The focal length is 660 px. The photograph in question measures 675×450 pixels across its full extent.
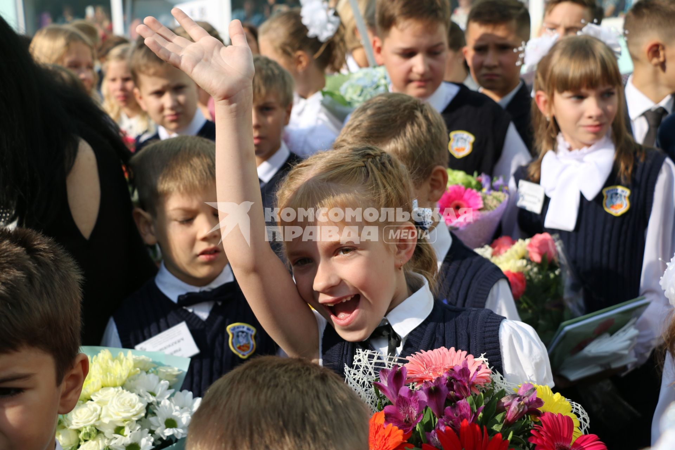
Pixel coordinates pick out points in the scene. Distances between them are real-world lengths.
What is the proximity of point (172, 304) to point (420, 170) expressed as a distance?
3.64ft

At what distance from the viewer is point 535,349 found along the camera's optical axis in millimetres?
1795

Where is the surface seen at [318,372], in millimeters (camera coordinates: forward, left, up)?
(1321, 38, -294)

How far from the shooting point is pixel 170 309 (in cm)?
262

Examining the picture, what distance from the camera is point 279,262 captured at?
1756mm

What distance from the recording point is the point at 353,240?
5.76ft

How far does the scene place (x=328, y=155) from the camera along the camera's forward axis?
1957 mm

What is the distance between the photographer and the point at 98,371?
77.2 inches

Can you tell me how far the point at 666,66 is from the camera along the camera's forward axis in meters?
3.97

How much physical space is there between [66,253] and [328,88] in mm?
3112

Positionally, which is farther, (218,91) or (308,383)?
(218,91)

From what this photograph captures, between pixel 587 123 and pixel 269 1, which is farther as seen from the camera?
pixel 269 1

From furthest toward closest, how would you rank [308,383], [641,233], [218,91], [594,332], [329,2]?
[329,2], [641,233], [594,332], [218,91], [308,383]

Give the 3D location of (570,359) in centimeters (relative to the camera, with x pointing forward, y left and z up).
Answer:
(260, -91, -53)

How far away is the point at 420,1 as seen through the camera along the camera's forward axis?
381 cm

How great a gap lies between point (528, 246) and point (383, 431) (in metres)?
1.68

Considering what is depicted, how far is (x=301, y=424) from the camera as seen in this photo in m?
1.21

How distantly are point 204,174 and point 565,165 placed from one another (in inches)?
70.1

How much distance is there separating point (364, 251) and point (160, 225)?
49.0 inches

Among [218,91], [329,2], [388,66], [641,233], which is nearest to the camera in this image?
[218,91]

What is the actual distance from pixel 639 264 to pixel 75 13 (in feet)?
38.4

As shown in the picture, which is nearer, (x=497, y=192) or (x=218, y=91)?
(x=218, y=91)

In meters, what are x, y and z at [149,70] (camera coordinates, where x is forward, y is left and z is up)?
(4.16, 1.18, 0.97)
